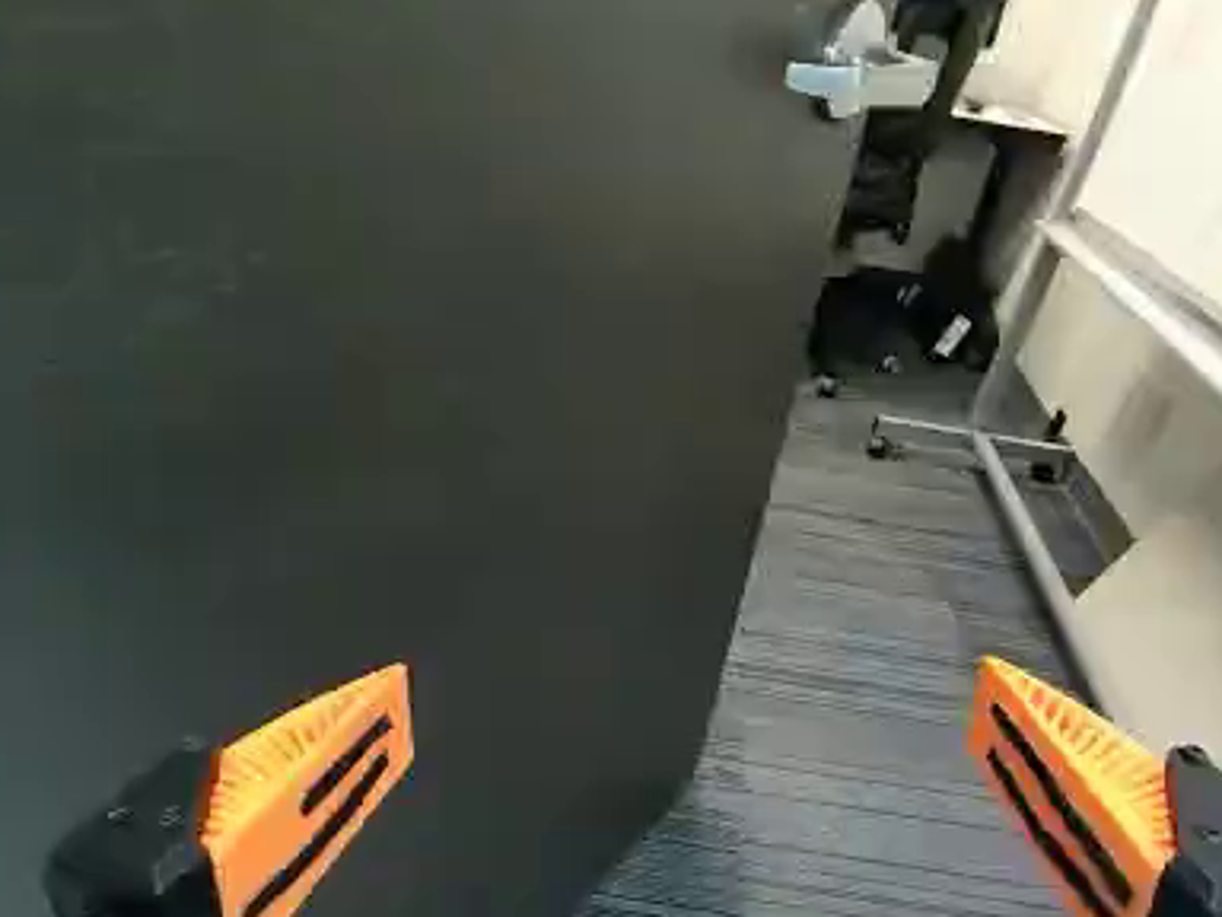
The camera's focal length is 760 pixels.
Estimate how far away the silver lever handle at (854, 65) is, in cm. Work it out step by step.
Actual size ≈ 7.9 cm
Edge pixels: (825, 38), (897, 106)
Size in pixels = √((897 - 825)² + (106 - 38)²) = 99 px
Distance = focal length · actual size / size in pixels = 760 · 7.9 / 99 = 60.6 cm
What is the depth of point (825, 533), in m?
1.771
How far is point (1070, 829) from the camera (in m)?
0.139
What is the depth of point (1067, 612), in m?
1.538
